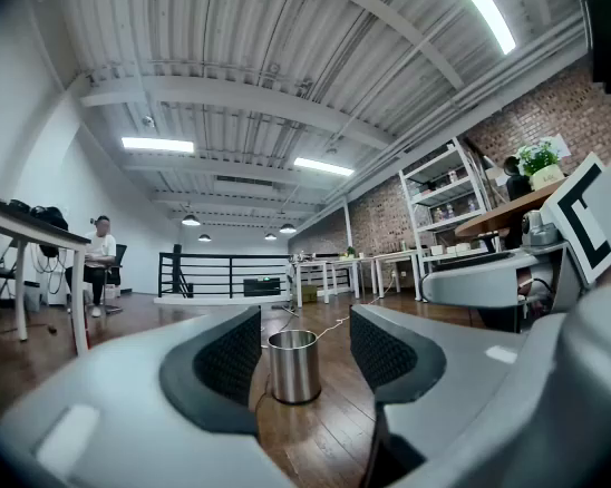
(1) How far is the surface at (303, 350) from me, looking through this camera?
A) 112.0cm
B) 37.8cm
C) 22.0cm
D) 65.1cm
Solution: D
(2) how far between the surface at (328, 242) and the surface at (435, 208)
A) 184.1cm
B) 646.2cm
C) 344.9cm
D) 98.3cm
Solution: C
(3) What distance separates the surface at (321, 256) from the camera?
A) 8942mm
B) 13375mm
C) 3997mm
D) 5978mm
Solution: C
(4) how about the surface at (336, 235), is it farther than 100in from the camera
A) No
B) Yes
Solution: B
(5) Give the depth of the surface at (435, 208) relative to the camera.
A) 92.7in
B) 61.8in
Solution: A
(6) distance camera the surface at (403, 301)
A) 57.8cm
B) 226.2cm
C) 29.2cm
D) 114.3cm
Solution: B
